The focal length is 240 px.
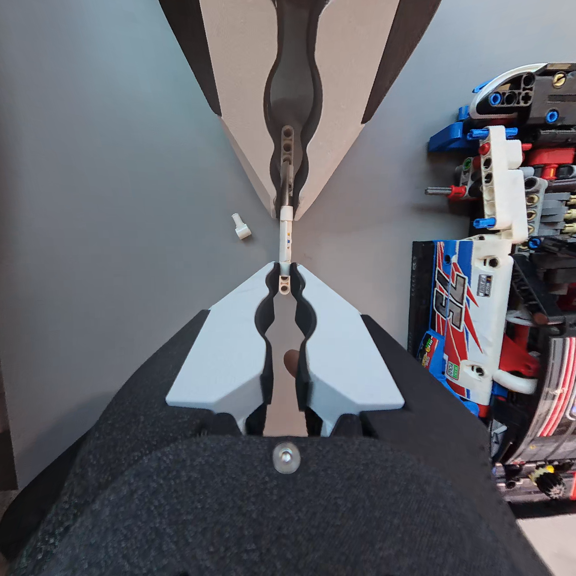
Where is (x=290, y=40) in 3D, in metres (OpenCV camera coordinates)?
(0.001, -0.145, 0.142)

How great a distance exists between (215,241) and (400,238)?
128mm

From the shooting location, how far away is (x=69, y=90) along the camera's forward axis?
14.1 cm

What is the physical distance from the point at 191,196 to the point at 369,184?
0.12 m

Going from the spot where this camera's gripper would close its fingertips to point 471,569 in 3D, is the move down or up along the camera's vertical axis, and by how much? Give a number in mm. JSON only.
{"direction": "down", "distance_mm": 58}

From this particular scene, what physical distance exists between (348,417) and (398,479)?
0.61 inches

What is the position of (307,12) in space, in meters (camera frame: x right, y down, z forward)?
(0.011, -0.159, 0.139)

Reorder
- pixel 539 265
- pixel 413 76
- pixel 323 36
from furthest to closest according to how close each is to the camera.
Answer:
pixel 413 76
pixel 539 265
pixel 323 36

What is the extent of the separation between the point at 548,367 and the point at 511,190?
8.9 centimetres

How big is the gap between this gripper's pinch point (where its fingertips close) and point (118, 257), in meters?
0.11

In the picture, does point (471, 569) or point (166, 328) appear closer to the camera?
point (471, 569)

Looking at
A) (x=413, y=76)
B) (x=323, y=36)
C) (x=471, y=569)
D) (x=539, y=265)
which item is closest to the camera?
(x=471, y=569)

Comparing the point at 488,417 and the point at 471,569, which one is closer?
the point at 471,569

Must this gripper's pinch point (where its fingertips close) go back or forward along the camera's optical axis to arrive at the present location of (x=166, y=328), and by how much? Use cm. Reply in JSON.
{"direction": "forward", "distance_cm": 2.1}

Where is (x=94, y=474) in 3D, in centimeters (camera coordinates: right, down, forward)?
(-4.0, 3.9, 5.0)

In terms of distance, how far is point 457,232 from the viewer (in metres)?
0.17

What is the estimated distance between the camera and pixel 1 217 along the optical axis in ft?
0.50

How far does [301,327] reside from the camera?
112mm

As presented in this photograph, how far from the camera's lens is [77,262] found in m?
0.16

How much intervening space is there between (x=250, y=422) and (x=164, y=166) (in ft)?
0.63

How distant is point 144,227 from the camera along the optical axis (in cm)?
15.9

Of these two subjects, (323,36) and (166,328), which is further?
(166,328)

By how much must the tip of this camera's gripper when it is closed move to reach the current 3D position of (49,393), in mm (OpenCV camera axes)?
(-176, 92, 25)

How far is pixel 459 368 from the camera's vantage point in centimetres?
15.1

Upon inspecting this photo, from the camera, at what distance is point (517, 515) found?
156 mm

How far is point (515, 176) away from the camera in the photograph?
12.6cm

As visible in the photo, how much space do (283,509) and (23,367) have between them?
23.0 cm
